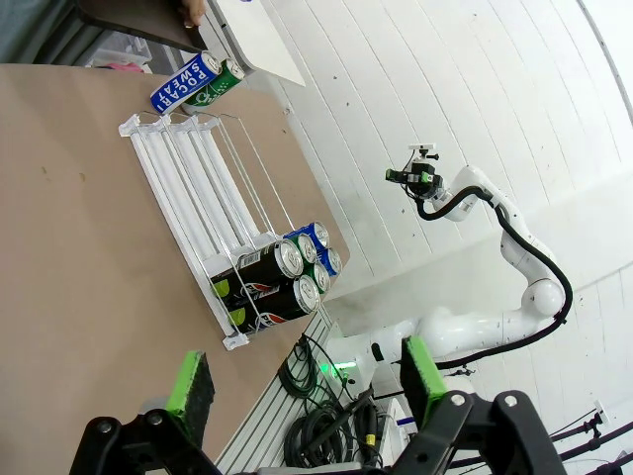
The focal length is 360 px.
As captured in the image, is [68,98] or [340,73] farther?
[340,73]

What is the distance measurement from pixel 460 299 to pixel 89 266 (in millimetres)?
2031

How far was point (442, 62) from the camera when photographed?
1.755 m

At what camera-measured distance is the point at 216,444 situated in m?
0.417

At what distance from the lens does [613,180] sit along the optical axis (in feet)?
5.098

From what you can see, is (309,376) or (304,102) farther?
(304,102)

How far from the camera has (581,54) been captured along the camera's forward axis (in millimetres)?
1470

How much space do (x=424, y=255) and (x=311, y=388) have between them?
1.340m

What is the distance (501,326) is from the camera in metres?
0.852

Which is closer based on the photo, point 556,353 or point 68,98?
point 68,98

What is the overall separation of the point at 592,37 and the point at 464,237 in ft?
5.052

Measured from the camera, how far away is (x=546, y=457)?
0.071 metres

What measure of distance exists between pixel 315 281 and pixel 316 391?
1.755ft

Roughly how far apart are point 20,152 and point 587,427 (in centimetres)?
107.2

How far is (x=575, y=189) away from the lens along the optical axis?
166.2 centimetres

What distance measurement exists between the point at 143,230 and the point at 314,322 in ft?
2.382

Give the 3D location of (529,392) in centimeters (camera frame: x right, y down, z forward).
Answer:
(147.9, 104.0, 201.5)

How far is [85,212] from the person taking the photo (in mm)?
377

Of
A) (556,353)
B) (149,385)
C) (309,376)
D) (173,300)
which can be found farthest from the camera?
(556,353)

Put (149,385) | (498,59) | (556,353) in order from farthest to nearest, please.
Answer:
(556,353) → (498,59) → (149,385)

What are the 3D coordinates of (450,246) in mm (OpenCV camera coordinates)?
(782, 31, 1978)

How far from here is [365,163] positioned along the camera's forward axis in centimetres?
203.6

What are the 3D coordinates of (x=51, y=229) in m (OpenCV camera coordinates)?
(-0.295, -0.014, 0.327)
